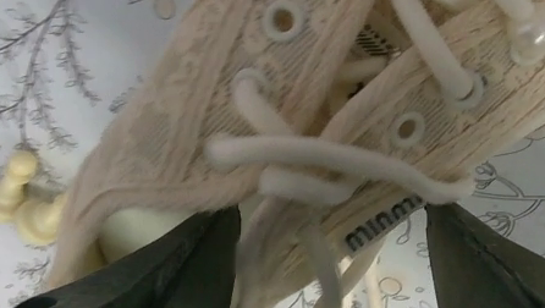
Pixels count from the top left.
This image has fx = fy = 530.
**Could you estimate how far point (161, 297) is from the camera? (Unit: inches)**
Depth: 3.4 inches.

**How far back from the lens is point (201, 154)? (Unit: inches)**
Around 4.6 inches.

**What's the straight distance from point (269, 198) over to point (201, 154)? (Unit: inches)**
My estimate is 0.7 inches.

